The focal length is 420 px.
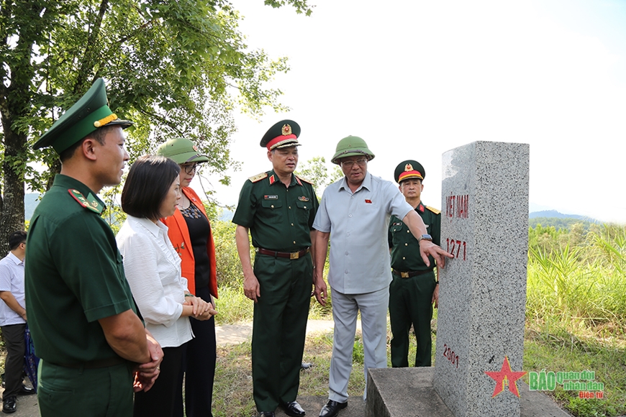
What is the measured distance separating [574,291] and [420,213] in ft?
10.5

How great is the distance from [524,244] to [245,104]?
30.0ft

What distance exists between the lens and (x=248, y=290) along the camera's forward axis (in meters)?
3.26

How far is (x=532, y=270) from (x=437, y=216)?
3742 millimetres

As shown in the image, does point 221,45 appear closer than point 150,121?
Yes

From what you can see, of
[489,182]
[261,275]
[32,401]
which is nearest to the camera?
[489,182]

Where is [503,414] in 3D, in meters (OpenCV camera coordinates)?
(1.04, 1.12, 2.27)

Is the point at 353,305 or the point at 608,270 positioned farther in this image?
the point at 608,270

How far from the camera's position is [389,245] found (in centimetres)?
416

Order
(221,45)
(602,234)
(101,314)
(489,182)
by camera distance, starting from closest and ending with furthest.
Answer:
1. (101,314)
2. (489,182)
3. (221,45)
4. (602,234)

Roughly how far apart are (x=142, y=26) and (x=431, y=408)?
7.09 m

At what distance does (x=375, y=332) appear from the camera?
10.7ft

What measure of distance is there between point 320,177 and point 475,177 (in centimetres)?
810

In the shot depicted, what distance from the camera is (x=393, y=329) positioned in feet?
12.7

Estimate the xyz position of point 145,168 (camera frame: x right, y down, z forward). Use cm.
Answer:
(-81, -19, 203)

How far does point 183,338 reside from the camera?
7.14 ft

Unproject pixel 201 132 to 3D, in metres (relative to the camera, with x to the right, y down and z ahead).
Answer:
(-2.35, -1.59, 8.75)

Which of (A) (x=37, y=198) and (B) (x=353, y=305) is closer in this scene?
(B) (x=353, y=305)

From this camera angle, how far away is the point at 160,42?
22.5ft

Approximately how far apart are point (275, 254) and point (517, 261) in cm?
176

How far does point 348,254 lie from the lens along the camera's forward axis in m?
3.26

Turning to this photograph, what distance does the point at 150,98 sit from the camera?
6.80m

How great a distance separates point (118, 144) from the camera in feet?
5.38
